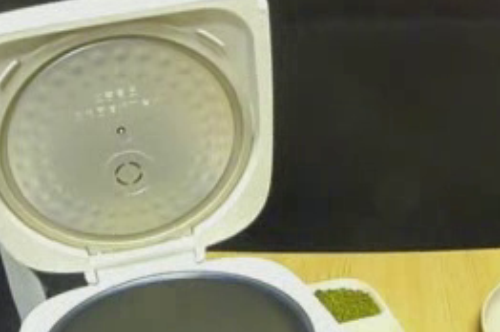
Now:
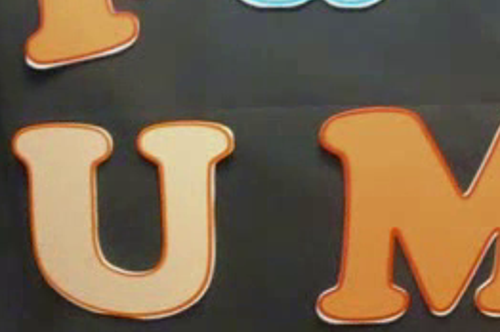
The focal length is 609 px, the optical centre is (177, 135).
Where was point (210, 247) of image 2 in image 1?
out of view
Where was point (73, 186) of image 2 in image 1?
out of view
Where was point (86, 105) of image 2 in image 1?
out of view
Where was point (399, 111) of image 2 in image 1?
out of view
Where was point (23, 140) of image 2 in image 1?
out of view
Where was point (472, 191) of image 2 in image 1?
out of view
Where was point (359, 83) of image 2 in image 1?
out of view
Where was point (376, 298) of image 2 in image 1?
out of view
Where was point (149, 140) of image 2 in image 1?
out of view
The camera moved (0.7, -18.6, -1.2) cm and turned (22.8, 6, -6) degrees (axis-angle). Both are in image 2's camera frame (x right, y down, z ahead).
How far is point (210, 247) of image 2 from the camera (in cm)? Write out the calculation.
Same point in image 1: out of view, so can't triangulate
Depth ≈ 79.1 cm
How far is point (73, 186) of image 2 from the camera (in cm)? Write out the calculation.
Same point in image 1: out of view, so can't triangulate
Depth ≈ 87.2 cm
